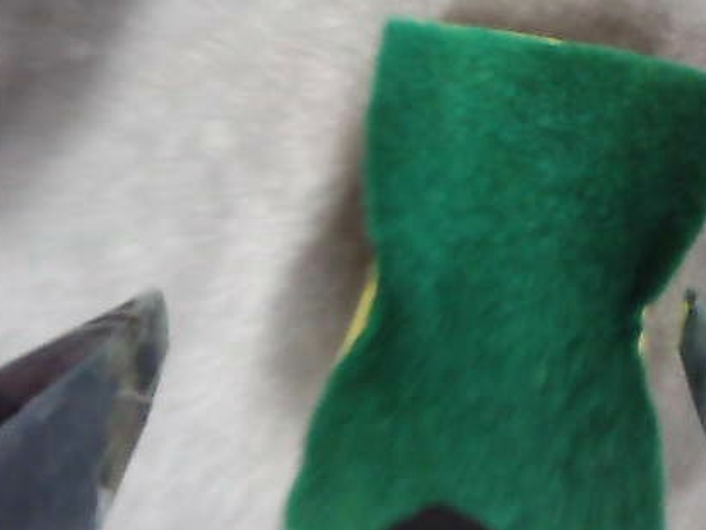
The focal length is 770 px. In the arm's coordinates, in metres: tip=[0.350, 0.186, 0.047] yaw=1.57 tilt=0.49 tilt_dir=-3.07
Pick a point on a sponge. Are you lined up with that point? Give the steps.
Sponge: pixel (542, 171)
Spot straight below the gripper: (426, 307)
Gap right in the image ≈ 0.020 m
Gap up in the image ≈ 0.024 m
Image right, in the arm's axes = (cos(yaw), sin(yaw)) = (cos(1.57), sin(1.57)) = (0.001, 1.000)
Image up, in the arm's axes = (-sin(yaw), cos(yaw)) = (-1.000, 0.001)
Move = gap right · image right + gap up · image up = 0.020 · (0.001, 1.000) + 0.024 · (-1.000, 0.001) = (-0.024, 0.020) m
Target = tip + move = (0.350, 0.186) + (-0.024, 0.020) = (0.326, 0.206) m
Length of the move = √((-0.024)² + 0.020²) = 0.031 m
Lined up (within 0.02 m)? 0.031 ≥ 0.02, so no
